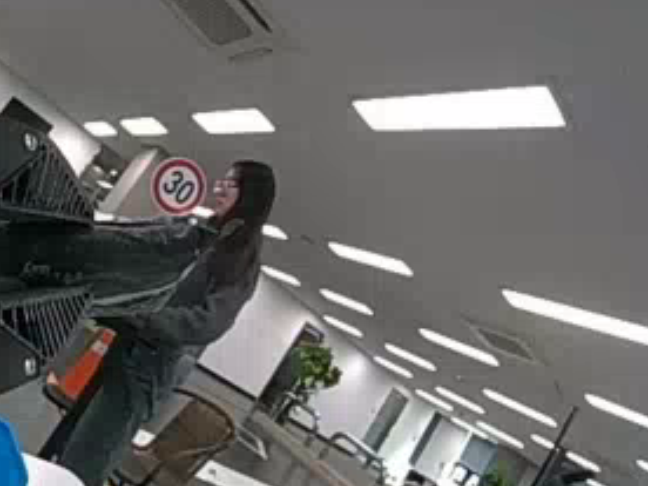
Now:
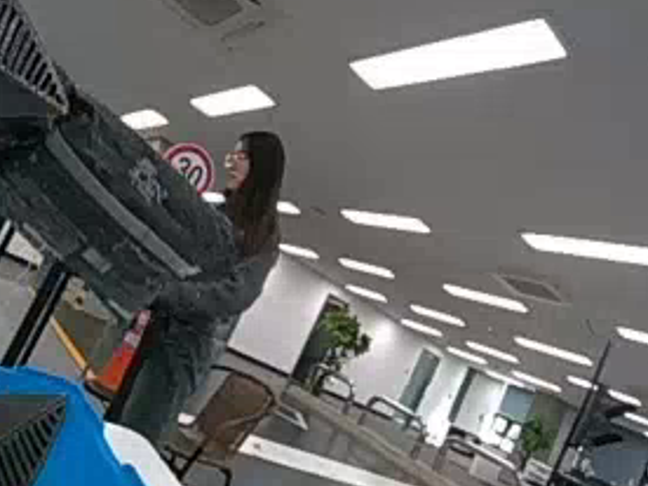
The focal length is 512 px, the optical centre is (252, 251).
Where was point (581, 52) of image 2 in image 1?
[579, 124]
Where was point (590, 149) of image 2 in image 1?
[578, 217]
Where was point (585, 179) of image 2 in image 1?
[570, 246]
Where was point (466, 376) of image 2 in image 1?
[431, 421]
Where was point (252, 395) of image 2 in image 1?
[211, 425]
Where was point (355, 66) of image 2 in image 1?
[357, 105]
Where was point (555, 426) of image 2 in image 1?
[513, 482]
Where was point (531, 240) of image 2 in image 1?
[510, 297]
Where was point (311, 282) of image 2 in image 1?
[290, 308]
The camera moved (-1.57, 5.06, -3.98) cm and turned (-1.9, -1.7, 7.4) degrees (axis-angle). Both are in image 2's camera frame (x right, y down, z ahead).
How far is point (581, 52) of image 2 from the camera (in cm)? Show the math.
Match in image 1: (579, 124)
Lens distortion: small
Without the rotation = (579, 124) rotated by (1.9, 1.7, -7.4) degrees = (583, 60)
Shift in y = 60 - 52 = 8 px, too small to triangulate
Depth ~ 228.0 cm
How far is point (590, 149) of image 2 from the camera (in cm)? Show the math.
Match in image 1: (578, 217)
Lens distortion: small
Without the rotation = (578, 217) rotated by (1.9, 1.7, -7.4) degrees = (593, 155)
Shift in y = 155 - 149 = 6 px, too small to triangulate
Depth ~ 292.9 cm
